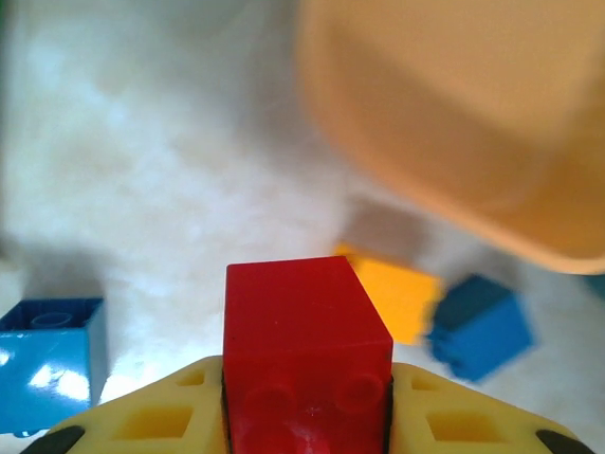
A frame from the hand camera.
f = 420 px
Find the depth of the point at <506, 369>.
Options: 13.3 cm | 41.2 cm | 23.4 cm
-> 23.4 cm
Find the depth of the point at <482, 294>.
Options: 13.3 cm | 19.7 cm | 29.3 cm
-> 19.7 cm
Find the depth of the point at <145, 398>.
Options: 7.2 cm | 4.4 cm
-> 7.2 cm
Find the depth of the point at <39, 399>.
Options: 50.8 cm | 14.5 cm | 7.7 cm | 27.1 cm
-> 14.5 cm
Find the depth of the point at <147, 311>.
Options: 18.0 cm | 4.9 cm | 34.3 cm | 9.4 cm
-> 18.0 cm
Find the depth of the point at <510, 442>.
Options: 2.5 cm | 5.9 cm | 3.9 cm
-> 5.9 cm
